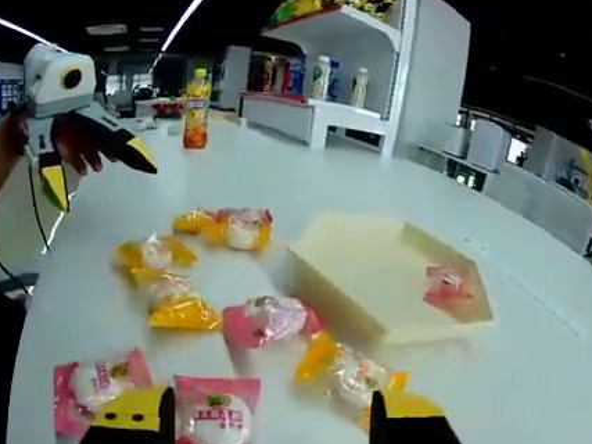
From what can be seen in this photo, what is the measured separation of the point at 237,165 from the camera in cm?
61.9

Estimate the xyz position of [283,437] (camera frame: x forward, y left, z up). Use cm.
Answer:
(12.5, 0.4, -11.4)

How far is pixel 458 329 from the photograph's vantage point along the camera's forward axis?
0.623ft

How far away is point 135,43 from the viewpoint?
4.393 metres

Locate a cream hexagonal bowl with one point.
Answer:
(368, 293)

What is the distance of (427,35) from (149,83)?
5.097 metres

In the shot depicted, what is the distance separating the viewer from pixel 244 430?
0.113m

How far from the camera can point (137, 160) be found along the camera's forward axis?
28.0cm

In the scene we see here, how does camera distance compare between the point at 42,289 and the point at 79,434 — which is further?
the point at 42,289

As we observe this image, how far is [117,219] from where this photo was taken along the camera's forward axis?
0.317 metres

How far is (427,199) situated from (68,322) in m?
0.693

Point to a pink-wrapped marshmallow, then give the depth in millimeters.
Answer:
(219, 432), 107 millimeters

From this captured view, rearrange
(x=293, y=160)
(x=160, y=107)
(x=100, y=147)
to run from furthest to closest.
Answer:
(x=160, y=107) > (x=293, y=160) > (x=100, y=147)

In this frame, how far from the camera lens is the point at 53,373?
11.7cm

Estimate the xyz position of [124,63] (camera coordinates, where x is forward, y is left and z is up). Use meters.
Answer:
(4.491, 3.299, 3.323)

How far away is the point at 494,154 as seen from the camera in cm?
199.6

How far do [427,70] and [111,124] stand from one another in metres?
3.023

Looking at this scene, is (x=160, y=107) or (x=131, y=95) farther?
(x=131, y=95)

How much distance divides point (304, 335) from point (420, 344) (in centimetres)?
10.0

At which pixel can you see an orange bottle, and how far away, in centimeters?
[196, 108], 68.3 centimeters
